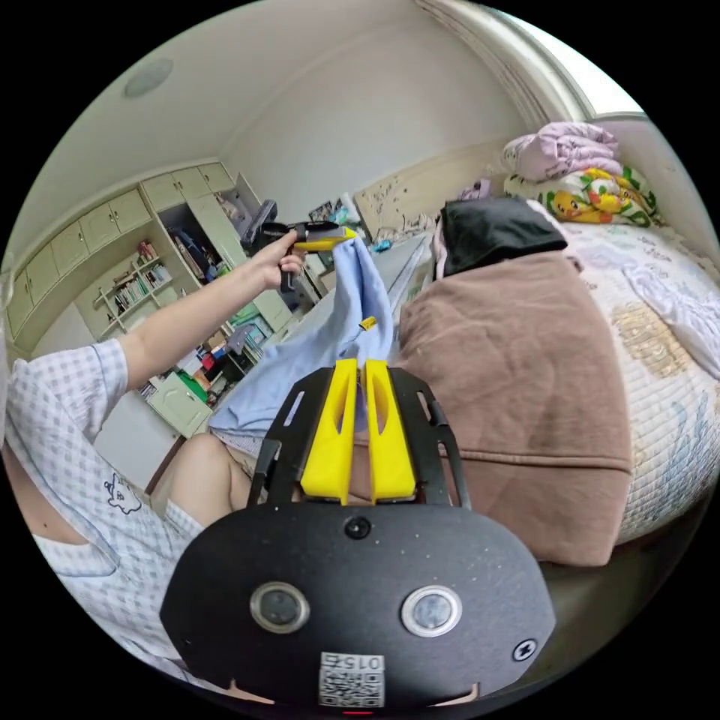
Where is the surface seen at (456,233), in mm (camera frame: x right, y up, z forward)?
(247, 328, 443)

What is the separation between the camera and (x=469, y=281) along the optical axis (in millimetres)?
337

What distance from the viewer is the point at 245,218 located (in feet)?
8.337

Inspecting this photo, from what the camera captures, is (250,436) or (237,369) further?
(237,369)

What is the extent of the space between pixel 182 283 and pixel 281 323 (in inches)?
60.34

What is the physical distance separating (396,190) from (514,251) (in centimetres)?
226.3

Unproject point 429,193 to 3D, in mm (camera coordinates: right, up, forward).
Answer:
(734, 1770, 1715)

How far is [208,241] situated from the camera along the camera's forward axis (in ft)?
6.908

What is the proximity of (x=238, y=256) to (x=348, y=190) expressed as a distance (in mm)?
1687

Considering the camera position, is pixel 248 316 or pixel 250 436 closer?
pixel 250 436

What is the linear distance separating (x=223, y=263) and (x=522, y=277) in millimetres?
3107

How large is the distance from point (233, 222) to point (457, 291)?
11.736ft

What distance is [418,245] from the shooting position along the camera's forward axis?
1256 millimetres

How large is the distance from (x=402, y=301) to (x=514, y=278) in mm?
402

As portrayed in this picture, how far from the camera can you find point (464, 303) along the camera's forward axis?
0.307 m

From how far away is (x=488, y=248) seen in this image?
33.8 cm

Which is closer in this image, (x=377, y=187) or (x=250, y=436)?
(x=250, y=436)

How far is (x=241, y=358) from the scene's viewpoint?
89.02 inches

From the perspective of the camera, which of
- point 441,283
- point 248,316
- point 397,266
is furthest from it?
point 248,316

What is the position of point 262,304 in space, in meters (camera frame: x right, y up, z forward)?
(-1.365, 0.829, 2.721)

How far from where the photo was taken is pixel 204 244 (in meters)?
2.093

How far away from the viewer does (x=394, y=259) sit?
1183mm

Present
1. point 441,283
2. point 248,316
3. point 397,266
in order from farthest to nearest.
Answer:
point 248,316, point 397,266, point 441,283
